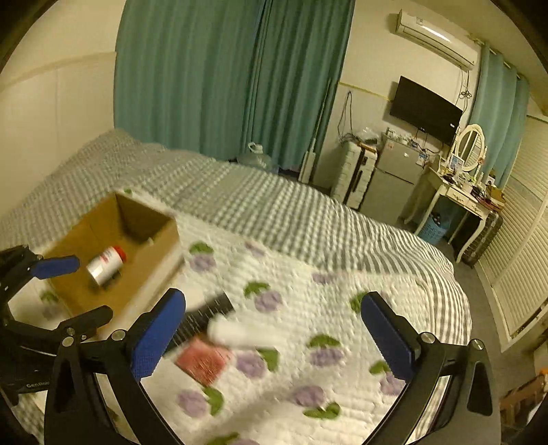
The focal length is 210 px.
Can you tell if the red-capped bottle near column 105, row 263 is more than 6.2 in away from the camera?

yes

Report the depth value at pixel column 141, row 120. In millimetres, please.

about 1018 mm

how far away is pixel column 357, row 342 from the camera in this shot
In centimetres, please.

about 28.1 cm

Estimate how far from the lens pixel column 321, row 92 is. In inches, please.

about 72.7 in

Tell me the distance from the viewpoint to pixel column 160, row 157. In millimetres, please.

about 660 mm

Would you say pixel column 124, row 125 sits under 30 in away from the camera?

no

